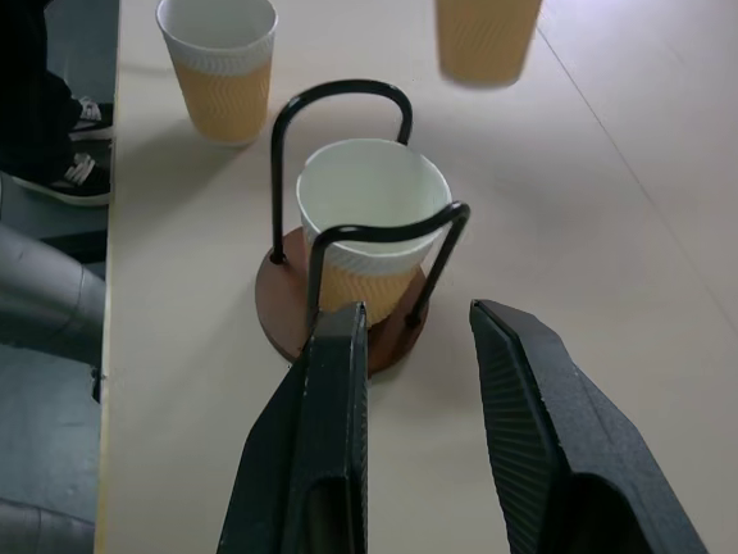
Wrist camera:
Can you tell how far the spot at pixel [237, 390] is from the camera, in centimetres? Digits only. 27.7
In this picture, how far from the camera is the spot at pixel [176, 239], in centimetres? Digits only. 32.0
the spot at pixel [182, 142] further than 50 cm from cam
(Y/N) N.
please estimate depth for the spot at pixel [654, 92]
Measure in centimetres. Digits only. 47.8
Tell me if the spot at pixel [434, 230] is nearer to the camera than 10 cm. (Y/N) N.
